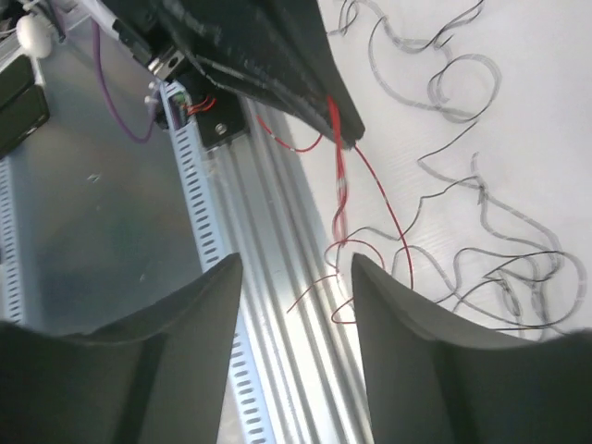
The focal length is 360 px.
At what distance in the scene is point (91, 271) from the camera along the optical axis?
0.541 m

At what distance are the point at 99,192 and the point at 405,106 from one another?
1.535 feet

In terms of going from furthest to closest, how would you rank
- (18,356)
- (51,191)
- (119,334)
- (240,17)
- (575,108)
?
(51,191) > (575,108) > (240,17) > (119,334) > (18,356)

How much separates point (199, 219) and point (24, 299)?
14.25 inches

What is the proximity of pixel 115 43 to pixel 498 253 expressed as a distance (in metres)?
0.653

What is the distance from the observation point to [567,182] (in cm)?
34.0

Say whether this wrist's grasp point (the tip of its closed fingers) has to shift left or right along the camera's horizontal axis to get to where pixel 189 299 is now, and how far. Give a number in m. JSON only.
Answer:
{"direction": "left", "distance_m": 0.029}

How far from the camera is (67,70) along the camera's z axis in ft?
2.082

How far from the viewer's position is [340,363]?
0.387 m

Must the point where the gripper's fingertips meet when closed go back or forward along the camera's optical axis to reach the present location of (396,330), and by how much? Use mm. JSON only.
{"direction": "back", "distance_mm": 62}

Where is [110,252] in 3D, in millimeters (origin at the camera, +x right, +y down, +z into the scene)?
(-284, 42, 532)

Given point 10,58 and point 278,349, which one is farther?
point 10,58

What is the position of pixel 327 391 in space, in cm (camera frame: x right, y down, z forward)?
(2.9, 18.0, 38.6)

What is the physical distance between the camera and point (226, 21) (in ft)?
0.379

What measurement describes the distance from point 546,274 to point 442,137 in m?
0.168

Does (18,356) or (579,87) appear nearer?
(18,356)

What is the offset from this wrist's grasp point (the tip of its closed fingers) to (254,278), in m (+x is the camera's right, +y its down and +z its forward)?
(-0.054, 0.048, 0.288)

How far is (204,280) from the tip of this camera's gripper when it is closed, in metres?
0.046

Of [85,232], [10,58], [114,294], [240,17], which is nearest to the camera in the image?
[240,17]

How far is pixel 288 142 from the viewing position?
0.452 m

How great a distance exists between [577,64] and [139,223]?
55.4 cm

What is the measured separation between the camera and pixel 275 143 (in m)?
0.458

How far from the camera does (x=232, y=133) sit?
0.471 m

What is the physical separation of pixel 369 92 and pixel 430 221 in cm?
16.9

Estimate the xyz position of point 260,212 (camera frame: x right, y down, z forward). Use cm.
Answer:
(-5.0, -1.6, 44.9)

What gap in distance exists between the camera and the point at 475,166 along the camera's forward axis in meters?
0.371

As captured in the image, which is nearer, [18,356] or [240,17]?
[18,356]
